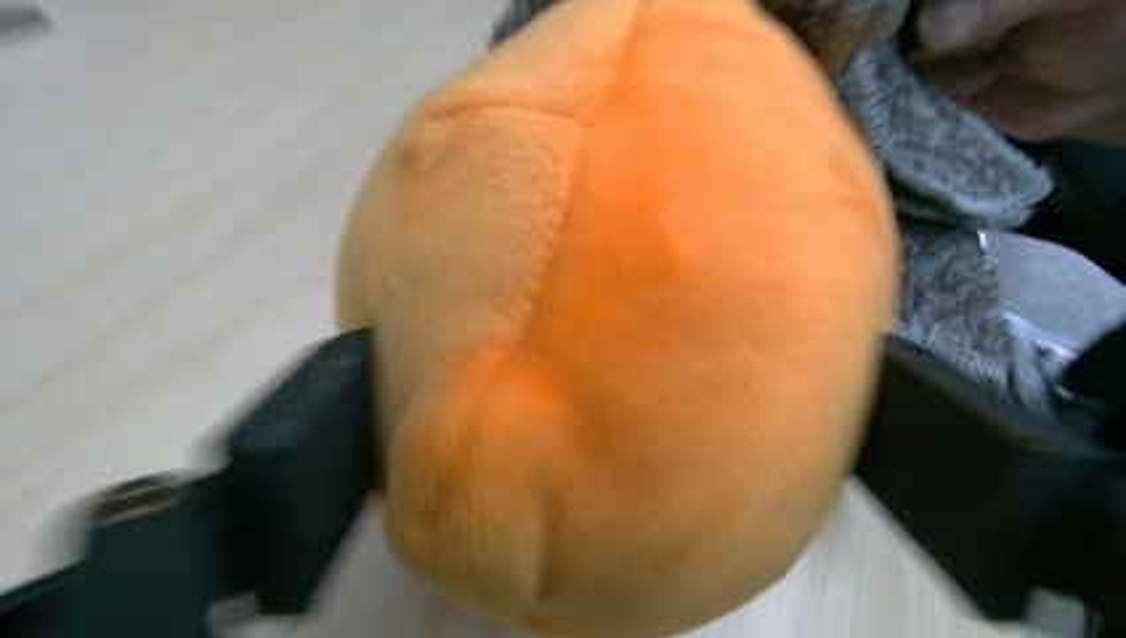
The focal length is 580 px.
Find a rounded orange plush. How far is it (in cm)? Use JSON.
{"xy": [620, 267], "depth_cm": 6.9}
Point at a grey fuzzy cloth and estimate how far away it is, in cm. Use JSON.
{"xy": [967, 184], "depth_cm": 14.0}
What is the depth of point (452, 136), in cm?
7.9
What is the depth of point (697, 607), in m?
0.071
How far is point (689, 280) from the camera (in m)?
0.069
